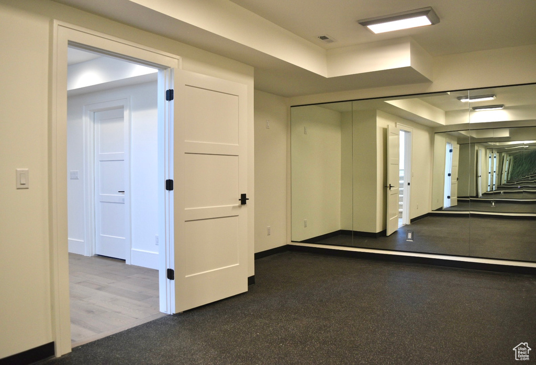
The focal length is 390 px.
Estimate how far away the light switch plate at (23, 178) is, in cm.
244.5
